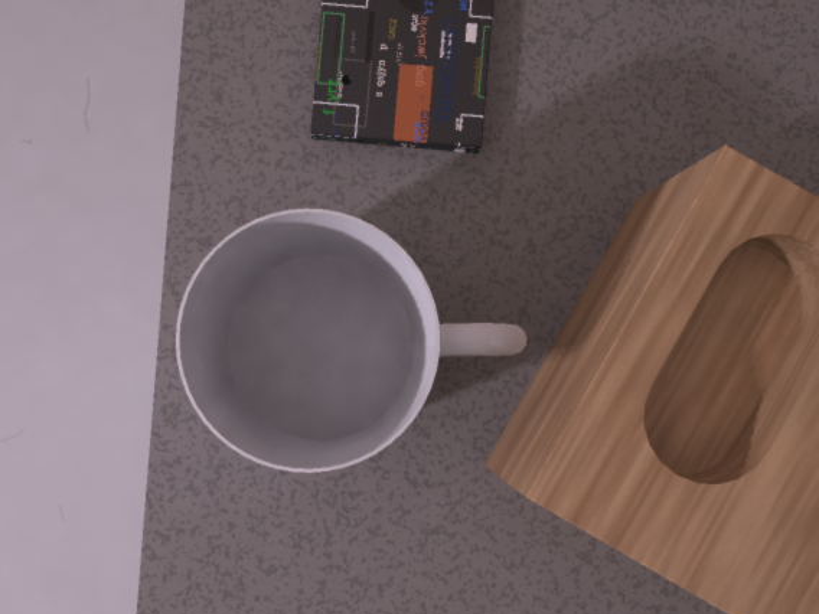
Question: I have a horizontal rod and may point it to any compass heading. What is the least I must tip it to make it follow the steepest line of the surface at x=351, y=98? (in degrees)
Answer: 0

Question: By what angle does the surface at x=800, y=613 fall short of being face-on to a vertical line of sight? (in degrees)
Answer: 0

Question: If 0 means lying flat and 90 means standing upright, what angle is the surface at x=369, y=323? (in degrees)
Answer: 0

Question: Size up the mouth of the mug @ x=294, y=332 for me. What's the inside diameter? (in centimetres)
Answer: 7.6

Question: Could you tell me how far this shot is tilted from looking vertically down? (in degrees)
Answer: 6

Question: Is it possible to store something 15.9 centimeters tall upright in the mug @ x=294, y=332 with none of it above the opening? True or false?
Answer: False

